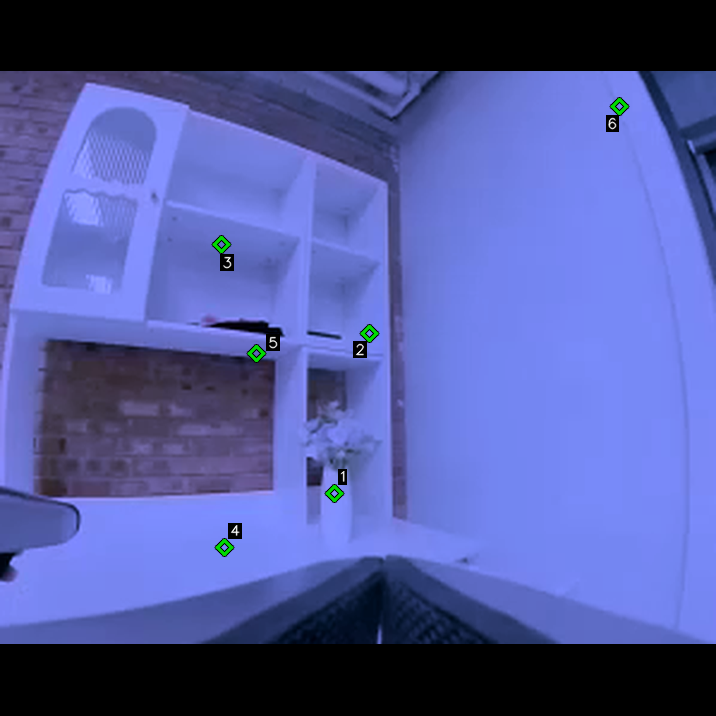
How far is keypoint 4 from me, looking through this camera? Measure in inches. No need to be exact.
29

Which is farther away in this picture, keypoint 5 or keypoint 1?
keypoint 5

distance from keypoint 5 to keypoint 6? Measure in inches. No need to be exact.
52

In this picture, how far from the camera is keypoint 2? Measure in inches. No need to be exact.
47

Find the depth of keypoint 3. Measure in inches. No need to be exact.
41

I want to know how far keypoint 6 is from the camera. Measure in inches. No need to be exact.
32

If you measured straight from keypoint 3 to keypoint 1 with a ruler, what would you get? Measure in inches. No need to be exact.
31

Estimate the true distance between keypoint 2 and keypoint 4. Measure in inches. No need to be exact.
30

